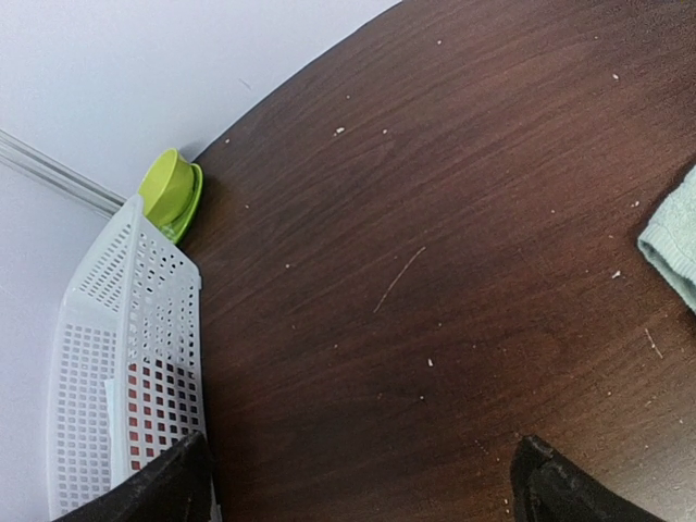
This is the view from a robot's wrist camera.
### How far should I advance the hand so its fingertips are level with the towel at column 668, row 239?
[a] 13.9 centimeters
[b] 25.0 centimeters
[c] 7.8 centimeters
c

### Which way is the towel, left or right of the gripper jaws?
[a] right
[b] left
a

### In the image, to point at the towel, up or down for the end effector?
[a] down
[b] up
b

